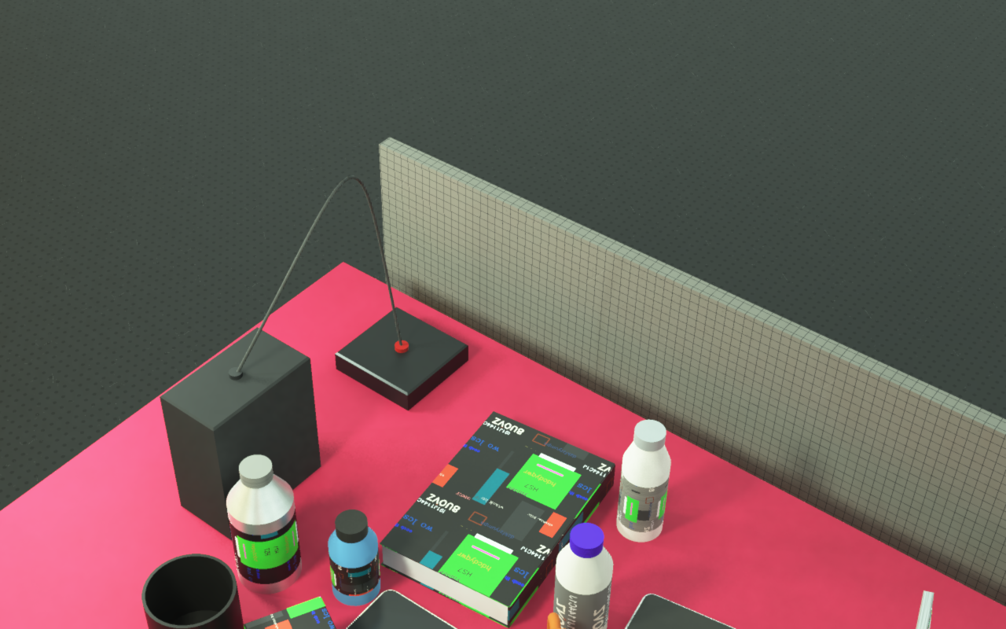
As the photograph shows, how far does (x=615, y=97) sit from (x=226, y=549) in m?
2.198

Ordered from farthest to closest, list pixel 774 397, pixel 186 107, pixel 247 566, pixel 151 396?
pixel 186 107, pixel 151 396, pixel 774 397, pixel 247 566

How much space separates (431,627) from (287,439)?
240mm

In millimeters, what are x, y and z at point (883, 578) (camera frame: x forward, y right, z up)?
(1395, 372, -258)

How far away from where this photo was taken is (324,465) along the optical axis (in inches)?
58.95

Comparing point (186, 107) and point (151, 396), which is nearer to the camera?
point (151, 396)

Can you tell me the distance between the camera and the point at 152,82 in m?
3.421

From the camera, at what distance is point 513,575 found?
1.350m

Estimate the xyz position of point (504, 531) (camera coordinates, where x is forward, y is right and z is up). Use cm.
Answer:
(139.0, 0.1, -21.2)

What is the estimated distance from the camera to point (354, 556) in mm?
1316

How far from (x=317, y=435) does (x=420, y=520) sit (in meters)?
0.148

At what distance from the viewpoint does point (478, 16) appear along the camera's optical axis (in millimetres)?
3688

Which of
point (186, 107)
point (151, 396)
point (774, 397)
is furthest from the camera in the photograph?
point (186, 107)

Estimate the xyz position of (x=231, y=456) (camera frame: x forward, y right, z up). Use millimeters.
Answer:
(1355, -258, -135)

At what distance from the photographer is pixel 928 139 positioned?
3.289 meters

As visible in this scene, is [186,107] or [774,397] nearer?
[774,397]

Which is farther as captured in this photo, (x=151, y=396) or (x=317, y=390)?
(x=151, y=396)

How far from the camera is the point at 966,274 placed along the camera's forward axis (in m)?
2.914

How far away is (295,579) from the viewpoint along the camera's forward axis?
137.8 centimetres

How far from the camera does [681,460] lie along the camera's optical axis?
1.510 m

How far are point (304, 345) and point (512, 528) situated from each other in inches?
15.04

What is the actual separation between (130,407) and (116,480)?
1143 millimetres
